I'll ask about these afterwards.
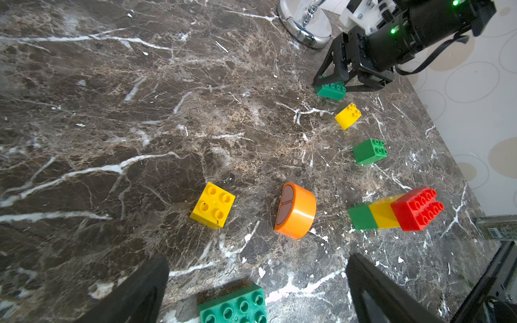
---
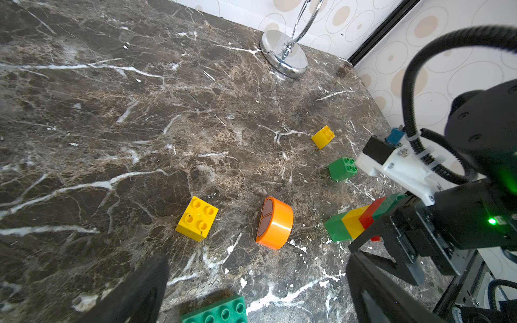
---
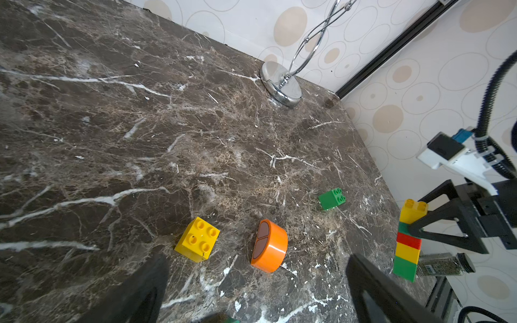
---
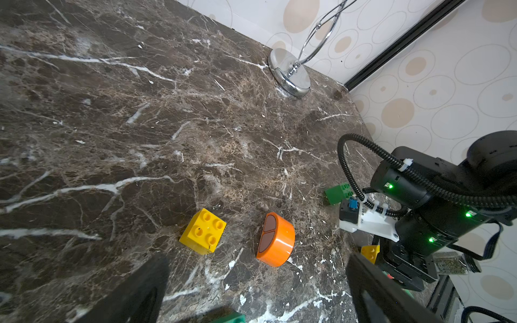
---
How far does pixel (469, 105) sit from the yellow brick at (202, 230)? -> Roughly 837 mm.
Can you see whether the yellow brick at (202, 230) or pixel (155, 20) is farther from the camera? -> Pixel (155, 20).
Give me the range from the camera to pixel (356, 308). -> Roughly 88 mm.
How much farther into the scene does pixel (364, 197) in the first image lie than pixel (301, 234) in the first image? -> Roughly 100 mm.
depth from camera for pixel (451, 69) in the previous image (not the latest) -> Roughly 586 mm.
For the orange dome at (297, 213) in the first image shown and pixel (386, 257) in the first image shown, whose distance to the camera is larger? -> Pixel (386, 257) in the first image shown.
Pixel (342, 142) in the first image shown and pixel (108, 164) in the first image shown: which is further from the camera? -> Pixel (342, 142) in the first image shown.
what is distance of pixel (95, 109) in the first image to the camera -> Roughly 197 mm.
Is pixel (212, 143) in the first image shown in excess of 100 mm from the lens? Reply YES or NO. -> YES.
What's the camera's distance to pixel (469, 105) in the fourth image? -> Roughly 556 mm.
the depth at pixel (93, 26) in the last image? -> Roughly 249 mm.
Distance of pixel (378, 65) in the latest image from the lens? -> Roughly 728 mm.
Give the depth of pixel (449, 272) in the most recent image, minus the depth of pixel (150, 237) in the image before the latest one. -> 274 mm.
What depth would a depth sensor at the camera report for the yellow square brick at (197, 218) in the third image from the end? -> Roughly 190 mm.
